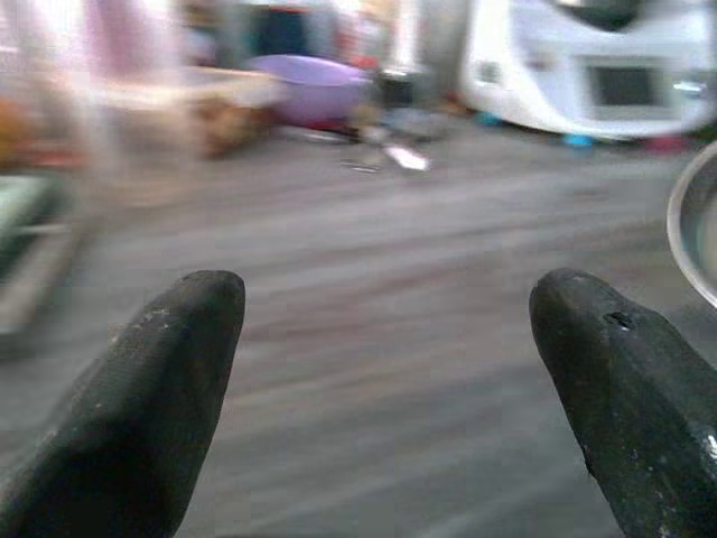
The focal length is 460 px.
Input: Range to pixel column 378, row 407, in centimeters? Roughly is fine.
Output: I'd say 19 centimeters.
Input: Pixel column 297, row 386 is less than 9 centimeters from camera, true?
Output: Nope.
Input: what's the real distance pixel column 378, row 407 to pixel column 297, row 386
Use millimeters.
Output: Roughly 37 millimeters.
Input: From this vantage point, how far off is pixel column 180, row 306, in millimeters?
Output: Estimated at 76 millimeters.
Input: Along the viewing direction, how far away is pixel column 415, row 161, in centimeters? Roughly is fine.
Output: Its depth is about 42 centimeters.
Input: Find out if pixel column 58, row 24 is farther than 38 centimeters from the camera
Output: Nope.
